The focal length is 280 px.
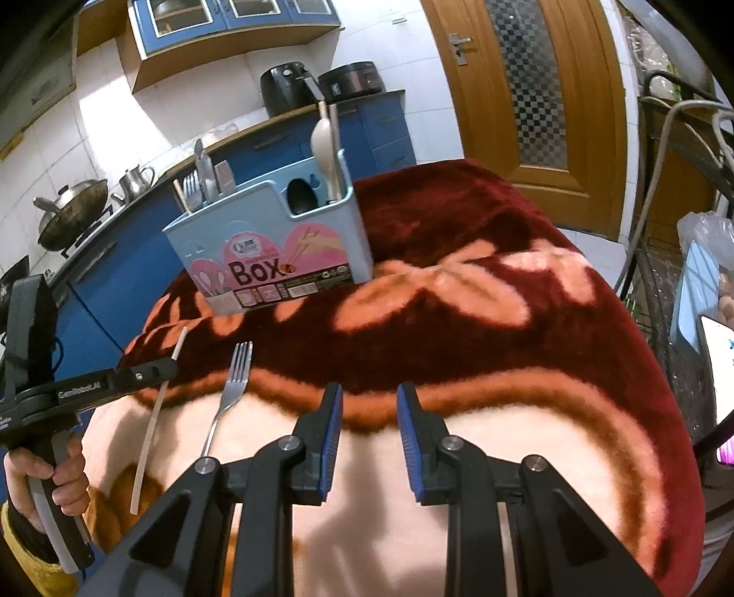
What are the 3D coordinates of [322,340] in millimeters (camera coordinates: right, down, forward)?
(-33, 15, 201)

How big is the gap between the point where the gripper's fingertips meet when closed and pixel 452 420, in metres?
0.043

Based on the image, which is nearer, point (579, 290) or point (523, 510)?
point (523, 510)

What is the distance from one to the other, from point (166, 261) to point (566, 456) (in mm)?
851

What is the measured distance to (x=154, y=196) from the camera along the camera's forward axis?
528mm

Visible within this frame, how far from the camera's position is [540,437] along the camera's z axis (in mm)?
107

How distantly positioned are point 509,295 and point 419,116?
1.492 metres

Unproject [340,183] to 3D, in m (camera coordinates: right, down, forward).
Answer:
(-0.024, -0.119, 0.226)

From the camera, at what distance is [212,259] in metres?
0.232

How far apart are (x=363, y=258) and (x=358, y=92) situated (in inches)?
51.95

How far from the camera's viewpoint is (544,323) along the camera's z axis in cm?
15.1

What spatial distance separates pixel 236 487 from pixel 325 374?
0.113 metres

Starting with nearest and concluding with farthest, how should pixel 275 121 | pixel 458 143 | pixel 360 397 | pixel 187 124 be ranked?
pixel 360 397, pixel 275 121, pixel 187 124, pixel 458 143

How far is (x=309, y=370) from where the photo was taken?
0.183 meters

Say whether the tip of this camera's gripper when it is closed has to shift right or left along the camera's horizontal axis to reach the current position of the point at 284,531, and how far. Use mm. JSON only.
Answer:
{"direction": "left", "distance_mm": 20}

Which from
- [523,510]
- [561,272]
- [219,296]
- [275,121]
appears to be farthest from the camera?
[275,121]

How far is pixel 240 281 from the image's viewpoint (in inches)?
9.74

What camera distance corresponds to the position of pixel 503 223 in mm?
247

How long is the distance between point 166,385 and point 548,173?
1538 millimetres

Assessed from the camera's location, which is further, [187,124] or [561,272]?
[187,124]

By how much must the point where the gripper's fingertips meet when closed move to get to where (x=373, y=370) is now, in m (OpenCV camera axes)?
(0.002, -0.005, 0.039)

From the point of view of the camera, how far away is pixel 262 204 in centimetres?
19.7

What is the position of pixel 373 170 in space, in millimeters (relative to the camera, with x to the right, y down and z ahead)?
(26, -685, 1176)

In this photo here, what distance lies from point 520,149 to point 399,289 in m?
1.341

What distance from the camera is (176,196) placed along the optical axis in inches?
22.86

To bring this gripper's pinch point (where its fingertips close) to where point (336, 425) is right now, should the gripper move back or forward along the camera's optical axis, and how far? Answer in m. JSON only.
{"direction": "back", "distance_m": 0.029}
